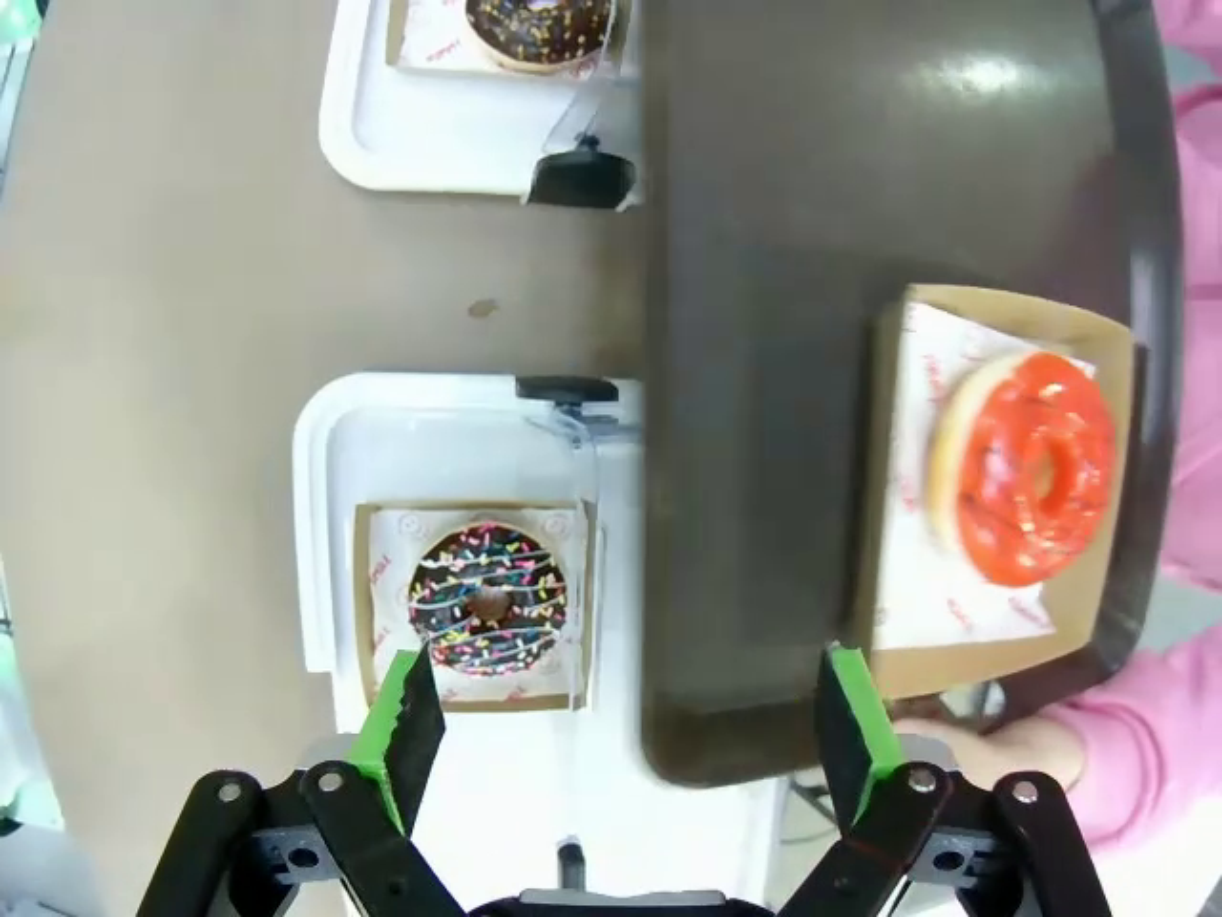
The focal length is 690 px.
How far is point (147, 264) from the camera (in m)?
0.349
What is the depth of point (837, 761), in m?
0.114
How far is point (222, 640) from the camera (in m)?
0.397
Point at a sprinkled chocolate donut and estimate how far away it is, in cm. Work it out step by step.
Location: (489, 593)
Edges: (411, 599), (566, 599)
Size in the image = 566 − 411 = 155 px
True size ≈ 9.0 cm
Depth = focal length × true size ÷ size in the image = 690 × 9.0 ÷ 155 = 40.1 cm
